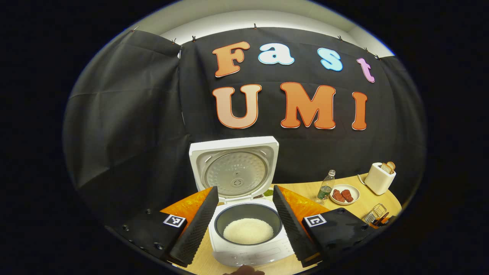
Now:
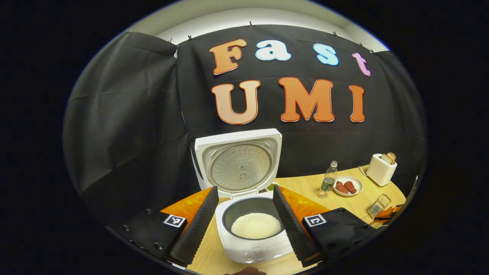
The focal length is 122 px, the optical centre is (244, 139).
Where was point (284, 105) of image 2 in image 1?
[285, 111]
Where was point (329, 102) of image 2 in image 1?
[331, 109]
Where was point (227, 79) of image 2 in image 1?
[229, 82]
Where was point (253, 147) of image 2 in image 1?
[248, 155]
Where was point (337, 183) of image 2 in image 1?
[335, 191]
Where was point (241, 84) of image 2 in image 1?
[242, 88]
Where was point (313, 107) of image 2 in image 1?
[314, 114]
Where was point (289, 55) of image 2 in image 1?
[292, 60]
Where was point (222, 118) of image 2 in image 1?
[221, 121]
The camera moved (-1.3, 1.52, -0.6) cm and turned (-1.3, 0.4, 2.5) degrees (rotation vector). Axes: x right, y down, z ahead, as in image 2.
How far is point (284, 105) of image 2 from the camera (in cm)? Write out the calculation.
In image 1: (285, 111)
Lens distortion: too large to triangulate
Depth by eye ≈ 66.3 cm
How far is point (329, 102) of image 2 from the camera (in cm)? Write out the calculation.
In image 1: (331, 109)
Lens distortion: too large to triangulate
Depth by eye ≈ 59.4 cm
